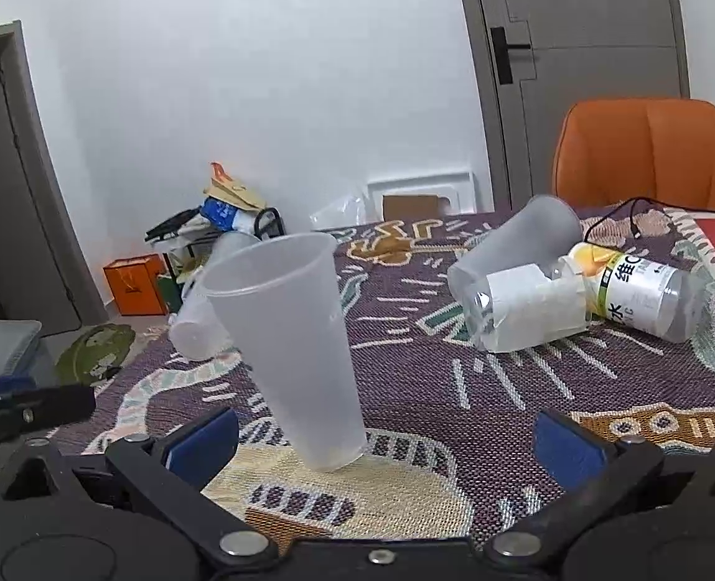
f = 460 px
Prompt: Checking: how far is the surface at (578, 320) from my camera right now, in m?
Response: About 0.349 metres from the camera.

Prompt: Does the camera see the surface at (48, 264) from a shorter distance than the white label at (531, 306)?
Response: No.

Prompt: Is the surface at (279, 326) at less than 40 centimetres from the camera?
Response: Yes.

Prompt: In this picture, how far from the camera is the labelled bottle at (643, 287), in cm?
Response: 32.3 centimetres from the camera.

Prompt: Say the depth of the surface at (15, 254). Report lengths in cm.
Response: Somewhere near 247.1 centimetres.

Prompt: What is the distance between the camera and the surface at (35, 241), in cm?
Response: The depth is 242.8 centimetres.

